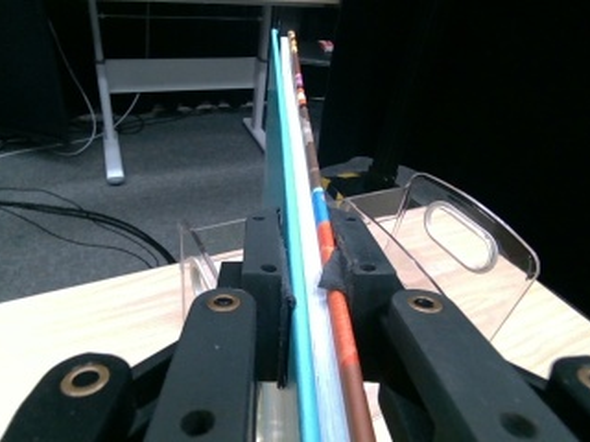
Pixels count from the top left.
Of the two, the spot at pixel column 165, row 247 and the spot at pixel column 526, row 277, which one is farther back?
the spot at pixel column 165, row 247
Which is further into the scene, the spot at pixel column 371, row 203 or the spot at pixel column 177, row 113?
the spot at pixel column 177, row 113
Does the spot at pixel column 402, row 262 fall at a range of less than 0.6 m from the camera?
yes
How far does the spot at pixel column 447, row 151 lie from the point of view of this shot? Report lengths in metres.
roughly 1.177 m
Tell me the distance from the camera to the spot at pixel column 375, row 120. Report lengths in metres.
roughly 1.351 m
